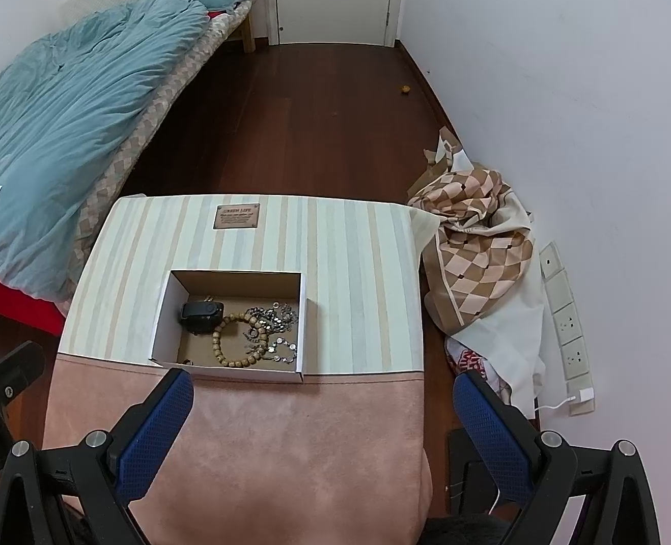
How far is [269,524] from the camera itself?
0.925ft

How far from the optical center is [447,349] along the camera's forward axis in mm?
794

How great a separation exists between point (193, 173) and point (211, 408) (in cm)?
108.9

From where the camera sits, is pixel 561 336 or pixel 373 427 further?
pixel 561 336

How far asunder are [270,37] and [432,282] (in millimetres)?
2177

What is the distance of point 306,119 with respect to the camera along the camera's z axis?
1355 mm

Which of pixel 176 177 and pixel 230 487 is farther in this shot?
pixel 176 177

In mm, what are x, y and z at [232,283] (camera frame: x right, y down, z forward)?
(-132, 14, 391)

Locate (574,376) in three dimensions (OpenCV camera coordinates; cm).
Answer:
(58.1, 24.5, 56.6)

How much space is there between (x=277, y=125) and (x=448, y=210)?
92.7 cm

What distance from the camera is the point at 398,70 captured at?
1711 mm

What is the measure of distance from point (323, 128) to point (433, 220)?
37.53 inches

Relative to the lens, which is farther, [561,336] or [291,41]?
[291,41]

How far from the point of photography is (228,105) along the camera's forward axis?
142.0 cm

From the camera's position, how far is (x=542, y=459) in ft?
0.193

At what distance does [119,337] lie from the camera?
0.384 metres

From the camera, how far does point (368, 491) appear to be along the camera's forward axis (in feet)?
1.023

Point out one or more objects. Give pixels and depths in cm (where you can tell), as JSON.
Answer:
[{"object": "power strip", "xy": [568, 322], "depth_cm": 60.9}, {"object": "blue duvet", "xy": [45, 139]}, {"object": "wooden bead bracelet", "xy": [238, 337]}, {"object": "open white cardboard box", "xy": [163, 315], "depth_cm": 34.3}, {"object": "black wristband", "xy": [202, 314], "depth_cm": 35.5}, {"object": "crumpled checkered cloth", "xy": [477, 240], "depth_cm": 79.4}]
